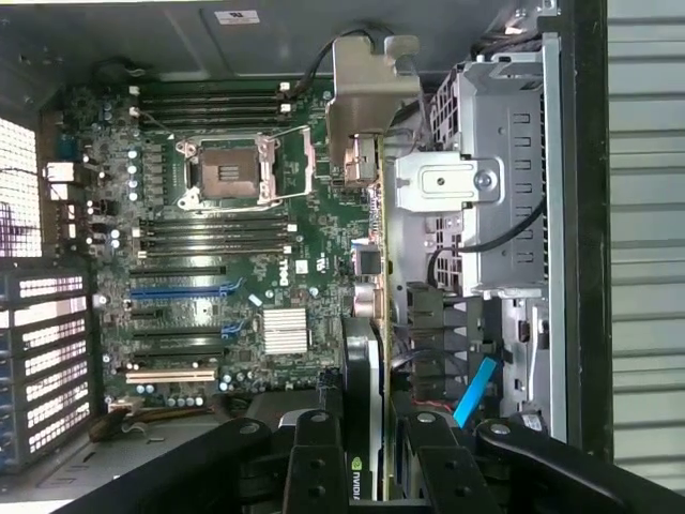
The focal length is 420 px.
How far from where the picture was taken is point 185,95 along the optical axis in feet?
1.353

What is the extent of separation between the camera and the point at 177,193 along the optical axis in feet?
1.363

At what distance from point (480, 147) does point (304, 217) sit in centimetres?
17.6

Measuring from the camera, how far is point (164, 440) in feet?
1.194

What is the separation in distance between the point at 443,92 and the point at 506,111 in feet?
0.228

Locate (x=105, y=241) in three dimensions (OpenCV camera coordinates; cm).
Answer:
(-23.4, -2.1, 41.5)

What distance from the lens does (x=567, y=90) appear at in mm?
278

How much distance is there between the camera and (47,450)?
1.127ft

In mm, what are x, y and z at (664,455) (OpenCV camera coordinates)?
(348, 208, 449)

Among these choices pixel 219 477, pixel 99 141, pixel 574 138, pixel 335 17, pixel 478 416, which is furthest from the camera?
pixel 99 141

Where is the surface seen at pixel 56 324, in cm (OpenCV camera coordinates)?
(-24.8, 5.5, 36.3)

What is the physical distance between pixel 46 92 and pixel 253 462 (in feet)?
1.312

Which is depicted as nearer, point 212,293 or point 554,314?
point 554,314

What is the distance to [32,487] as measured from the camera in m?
0.296

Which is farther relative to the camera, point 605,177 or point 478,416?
point 478,416

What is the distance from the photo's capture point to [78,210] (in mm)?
407

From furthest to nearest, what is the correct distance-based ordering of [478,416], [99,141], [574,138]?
1. [99,141]
2. [478,416]
3. [574,138]

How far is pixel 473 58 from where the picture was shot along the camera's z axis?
14.59 inches

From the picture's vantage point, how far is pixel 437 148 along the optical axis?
1.250 feet

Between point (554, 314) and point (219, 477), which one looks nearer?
point (219, 477)

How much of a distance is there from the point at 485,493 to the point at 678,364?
1.652 ft

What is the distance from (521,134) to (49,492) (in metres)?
0.443

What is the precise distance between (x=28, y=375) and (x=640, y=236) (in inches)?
22.86
